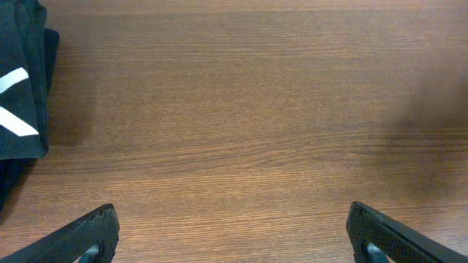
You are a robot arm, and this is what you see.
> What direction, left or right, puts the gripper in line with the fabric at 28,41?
My answer: left.
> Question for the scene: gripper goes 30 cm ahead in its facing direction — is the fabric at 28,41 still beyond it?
No.
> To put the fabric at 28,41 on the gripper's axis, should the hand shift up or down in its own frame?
The gripper should go up.
